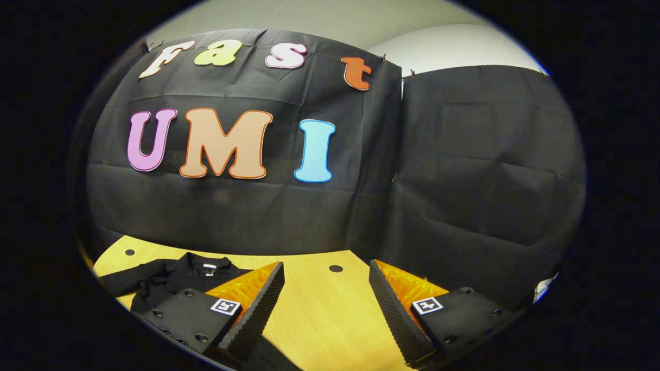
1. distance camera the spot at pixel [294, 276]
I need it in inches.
Depth: 20.3 in.
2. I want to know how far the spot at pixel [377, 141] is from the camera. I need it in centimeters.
That's 88.8 cm.
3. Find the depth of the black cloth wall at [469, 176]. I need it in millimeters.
I'd say 670 mm.
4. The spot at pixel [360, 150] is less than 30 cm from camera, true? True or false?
False.
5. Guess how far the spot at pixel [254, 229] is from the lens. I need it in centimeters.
The spot at pixel [254, 229] sits about 65.7 cm away.
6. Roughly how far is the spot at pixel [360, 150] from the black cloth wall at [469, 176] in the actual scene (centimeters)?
Around 56.2 cm.
